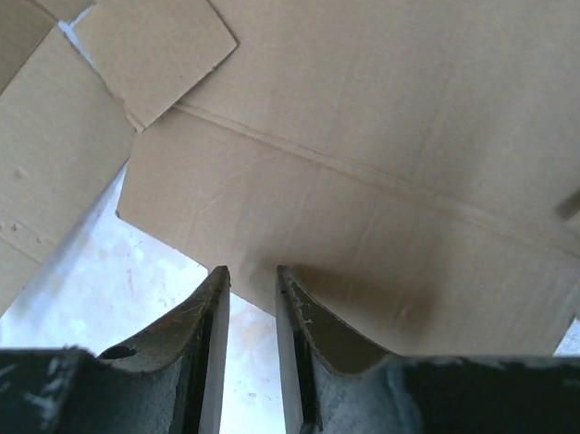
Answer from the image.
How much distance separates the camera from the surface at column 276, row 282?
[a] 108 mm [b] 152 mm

b

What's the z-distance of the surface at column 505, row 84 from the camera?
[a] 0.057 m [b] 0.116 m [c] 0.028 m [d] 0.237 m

b

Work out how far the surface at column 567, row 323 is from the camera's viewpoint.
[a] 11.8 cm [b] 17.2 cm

a

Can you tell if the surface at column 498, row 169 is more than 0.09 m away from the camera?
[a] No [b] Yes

b

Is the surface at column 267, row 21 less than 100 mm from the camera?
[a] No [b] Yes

a

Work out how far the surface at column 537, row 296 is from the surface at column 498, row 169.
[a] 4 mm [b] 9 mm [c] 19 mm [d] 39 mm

d

